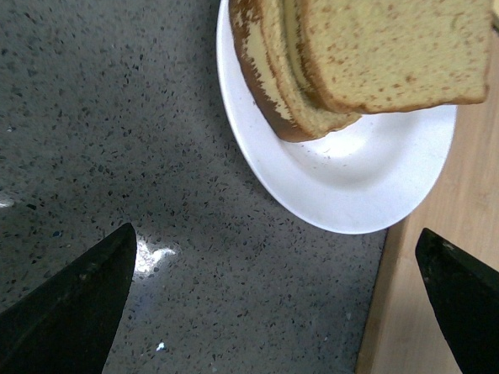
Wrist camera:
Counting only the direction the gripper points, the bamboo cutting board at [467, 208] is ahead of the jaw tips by 16.2 cm.
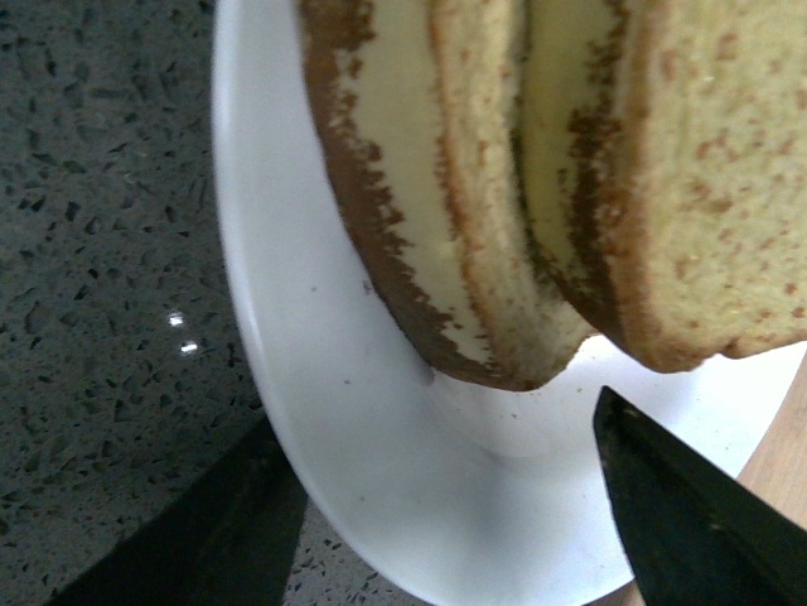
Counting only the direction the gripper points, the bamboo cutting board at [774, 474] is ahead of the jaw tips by 8.3 cm.
